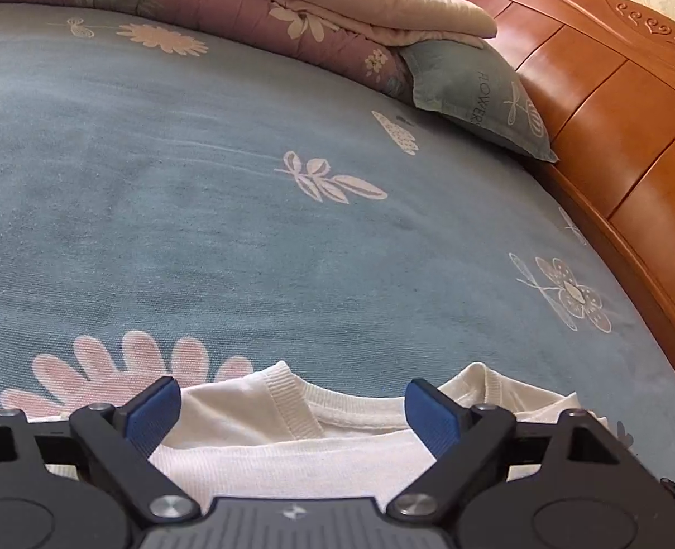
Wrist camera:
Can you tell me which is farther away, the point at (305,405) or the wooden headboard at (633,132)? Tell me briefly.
The wooden headboard at (633,132) lies farther out.
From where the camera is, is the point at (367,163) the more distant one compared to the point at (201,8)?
Nope
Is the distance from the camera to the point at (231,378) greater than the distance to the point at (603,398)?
Nope
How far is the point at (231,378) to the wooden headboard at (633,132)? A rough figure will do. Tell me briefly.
Roughly 102 centimeters in a straight line.
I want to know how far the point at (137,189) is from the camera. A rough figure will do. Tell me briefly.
Close to 27 centimeters.
